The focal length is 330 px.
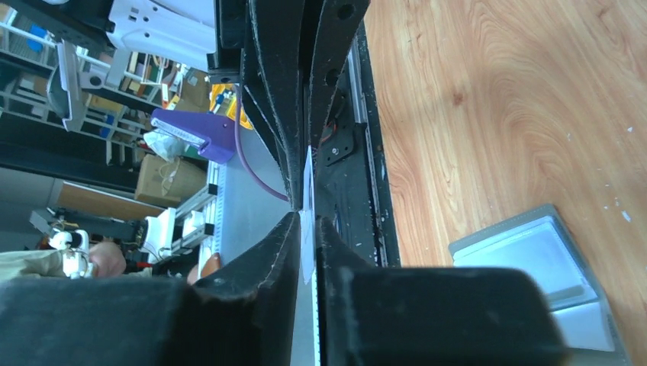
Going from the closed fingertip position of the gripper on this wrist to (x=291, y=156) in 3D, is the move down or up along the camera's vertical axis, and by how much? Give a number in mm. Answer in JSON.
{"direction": "up", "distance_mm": 31}

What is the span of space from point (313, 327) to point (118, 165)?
4871 mm

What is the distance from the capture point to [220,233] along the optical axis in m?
0.80

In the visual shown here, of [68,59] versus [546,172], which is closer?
[546,172]

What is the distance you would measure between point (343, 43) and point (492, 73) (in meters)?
0.28

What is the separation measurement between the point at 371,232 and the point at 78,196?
3.82m

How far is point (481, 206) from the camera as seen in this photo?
0.34 m

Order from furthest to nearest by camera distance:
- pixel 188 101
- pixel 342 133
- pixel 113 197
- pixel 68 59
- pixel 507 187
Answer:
pixel 113 197
pixel 188 101
pixel 68 59
pixel 342 133
pixel 507 187

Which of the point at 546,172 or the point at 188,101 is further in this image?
the point at 188,101

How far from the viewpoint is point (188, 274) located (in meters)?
0.92

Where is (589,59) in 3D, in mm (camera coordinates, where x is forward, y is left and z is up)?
(292, -242, 109)

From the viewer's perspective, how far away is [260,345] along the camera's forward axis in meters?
0.06

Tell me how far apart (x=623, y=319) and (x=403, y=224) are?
210 millimetres

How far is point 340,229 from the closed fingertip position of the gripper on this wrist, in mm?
340

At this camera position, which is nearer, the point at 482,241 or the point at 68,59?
the point at 482,241

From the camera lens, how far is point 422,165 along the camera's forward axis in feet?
1.32

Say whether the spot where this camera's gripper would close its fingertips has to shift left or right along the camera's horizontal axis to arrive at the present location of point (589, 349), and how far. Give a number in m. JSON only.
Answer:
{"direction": "right", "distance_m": 0.184}

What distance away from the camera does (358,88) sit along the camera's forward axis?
1.759ft

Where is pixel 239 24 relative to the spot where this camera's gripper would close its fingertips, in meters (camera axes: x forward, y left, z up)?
(0.003, 0.032, 0.091)

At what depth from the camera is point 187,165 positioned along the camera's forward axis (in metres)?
3.25

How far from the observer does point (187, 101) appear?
3104mm

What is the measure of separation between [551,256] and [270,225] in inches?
18.50

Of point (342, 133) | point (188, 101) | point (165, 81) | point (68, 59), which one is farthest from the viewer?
point (165, 81)

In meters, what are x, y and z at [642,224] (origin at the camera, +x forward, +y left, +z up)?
(0.240, -0.239, -0.032)

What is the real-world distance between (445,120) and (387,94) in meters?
0.12

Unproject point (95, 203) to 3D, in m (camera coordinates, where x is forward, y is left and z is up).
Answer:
(3.363, 2.326, -0.229)

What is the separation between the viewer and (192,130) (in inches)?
31.80
